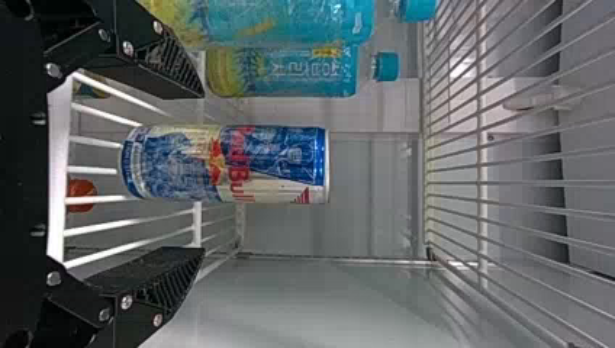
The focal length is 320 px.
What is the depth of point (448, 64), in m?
0.383
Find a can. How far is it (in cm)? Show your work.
Pixel: (208, 163)
Edges: (120, 162), (328, 165)
Apparent size = √((328 − 120)² + (165 − 162)²) = 208 px
Physical size ≈ 13.1 cm
Depth = focal length × physical size / apparent size = 320 × 13.1 / 208 = 20.2 cm
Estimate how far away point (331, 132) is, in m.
0.491
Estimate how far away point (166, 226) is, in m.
0.493
